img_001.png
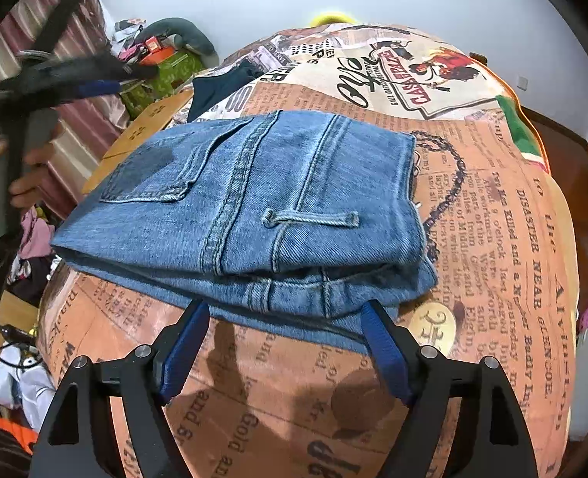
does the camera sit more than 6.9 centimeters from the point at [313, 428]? yes
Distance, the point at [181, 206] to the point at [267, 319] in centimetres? about 8.4 centimeters
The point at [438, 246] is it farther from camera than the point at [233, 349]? yes
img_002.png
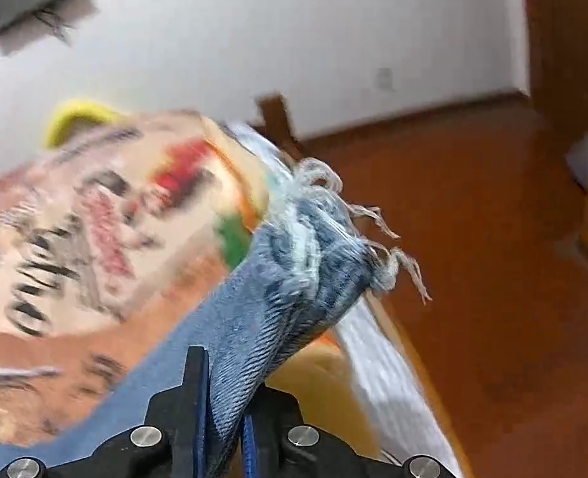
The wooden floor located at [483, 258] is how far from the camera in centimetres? about 107.8 centimeters
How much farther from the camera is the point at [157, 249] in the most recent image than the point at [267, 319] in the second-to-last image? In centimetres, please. 32.5 centimeters
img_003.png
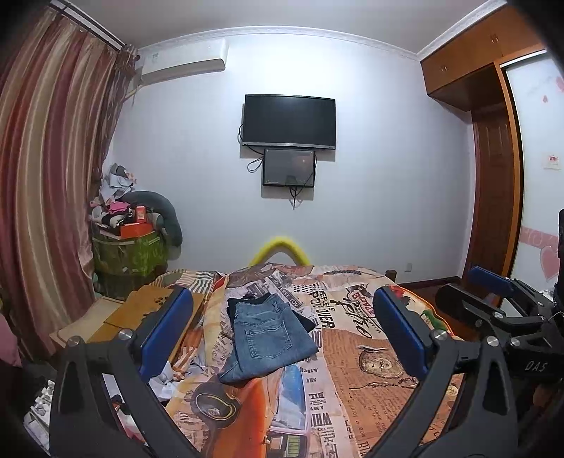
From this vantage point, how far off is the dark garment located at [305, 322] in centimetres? about 58.9 centimeters
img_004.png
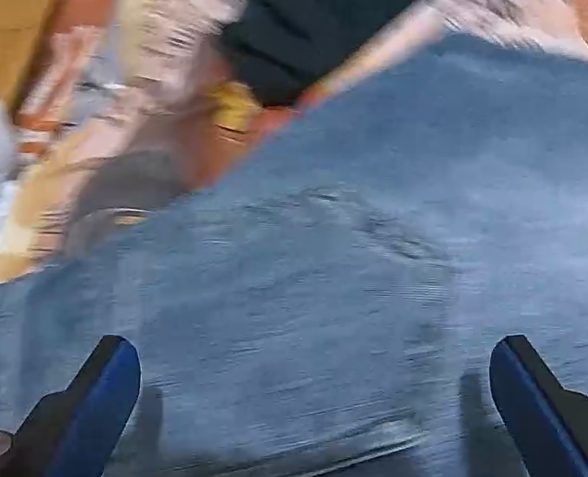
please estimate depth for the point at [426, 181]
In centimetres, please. about 18.8 centimeters
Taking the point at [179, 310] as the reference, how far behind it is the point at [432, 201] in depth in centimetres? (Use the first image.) about 7.0 centimeters
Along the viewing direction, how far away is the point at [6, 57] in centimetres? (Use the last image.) about 38.0 centimeters
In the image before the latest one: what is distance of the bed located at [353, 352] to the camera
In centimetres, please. about 49.2 centimeters
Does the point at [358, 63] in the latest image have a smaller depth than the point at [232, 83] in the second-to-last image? yes
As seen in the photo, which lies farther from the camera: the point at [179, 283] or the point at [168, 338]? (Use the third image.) the point at [179, 283]
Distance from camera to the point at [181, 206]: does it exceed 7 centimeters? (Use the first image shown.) yes
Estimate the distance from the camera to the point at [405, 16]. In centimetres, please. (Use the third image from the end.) about 148.7 centimeters
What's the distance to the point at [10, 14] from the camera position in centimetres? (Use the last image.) about 40.3 centimeters
